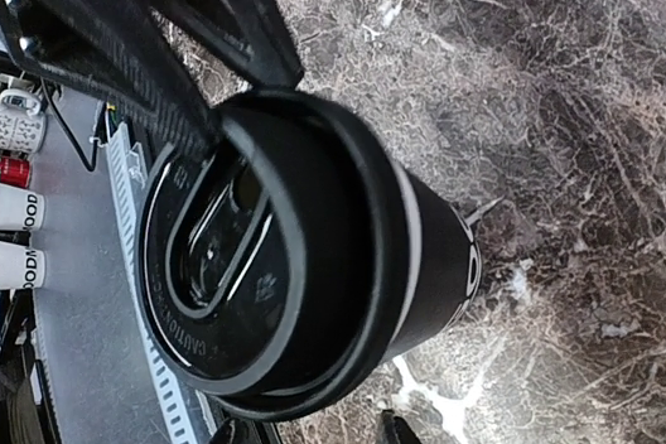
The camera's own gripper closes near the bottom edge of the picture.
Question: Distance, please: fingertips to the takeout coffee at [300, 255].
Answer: 1.9 in

